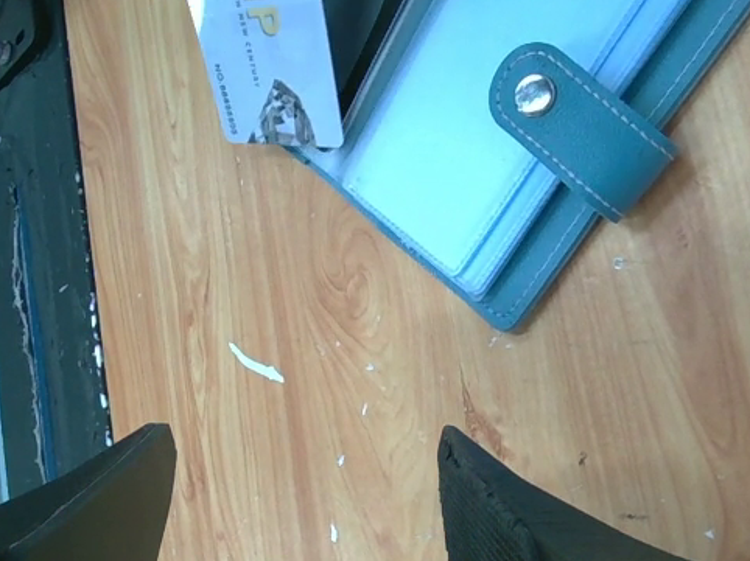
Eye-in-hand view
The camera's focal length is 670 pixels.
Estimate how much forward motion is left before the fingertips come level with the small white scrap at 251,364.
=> 85 millimeters
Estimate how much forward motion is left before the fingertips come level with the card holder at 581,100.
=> 62 millimeters
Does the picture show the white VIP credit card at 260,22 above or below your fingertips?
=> above
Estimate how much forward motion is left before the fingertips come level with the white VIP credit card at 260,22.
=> 136 millimeters
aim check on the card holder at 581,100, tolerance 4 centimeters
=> no
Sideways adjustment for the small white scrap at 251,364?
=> left by 24 millimeters
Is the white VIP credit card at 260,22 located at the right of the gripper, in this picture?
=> no
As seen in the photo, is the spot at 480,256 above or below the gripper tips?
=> above
